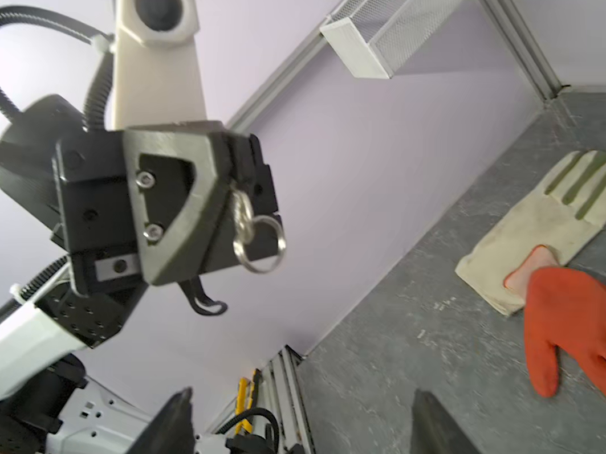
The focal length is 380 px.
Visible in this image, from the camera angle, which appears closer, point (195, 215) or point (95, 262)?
point (195, 215)

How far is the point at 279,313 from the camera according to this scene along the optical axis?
788 millimetres

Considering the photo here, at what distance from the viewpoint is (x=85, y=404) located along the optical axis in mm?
442

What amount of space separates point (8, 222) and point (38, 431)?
0.380 meters

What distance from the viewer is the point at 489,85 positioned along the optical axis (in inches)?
29.00

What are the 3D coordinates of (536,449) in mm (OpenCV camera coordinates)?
(230, 204, 398)

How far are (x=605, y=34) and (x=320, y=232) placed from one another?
21.71 inches

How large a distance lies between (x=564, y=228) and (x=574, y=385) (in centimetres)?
19.5

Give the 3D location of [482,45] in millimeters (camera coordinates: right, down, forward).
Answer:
(343, -326, 712)

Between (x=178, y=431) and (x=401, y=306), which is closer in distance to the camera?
(x=178, y=431)

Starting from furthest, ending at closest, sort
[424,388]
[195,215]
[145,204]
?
[424,388], [145,204], [195,215]

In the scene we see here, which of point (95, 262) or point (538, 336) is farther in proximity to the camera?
point (538, 336)

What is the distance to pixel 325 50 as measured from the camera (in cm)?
65.8

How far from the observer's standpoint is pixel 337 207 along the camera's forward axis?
740 millimetres

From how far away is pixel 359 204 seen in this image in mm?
746

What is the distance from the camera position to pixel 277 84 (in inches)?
25.12

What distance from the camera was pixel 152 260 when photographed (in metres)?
0.160

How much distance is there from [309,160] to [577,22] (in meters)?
0.488

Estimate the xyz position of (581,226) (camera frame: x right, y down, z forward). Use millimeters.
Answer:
(358, -2, 497)

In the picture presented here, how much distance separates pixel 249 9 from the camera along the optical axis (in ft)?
2.014

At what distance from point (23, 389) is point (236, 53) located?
51.4 cm

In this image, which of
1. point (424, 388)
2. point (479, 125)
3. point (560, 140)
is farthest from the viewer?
point (479, 125)

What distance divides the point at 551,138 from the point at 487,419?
45.3 centimetres
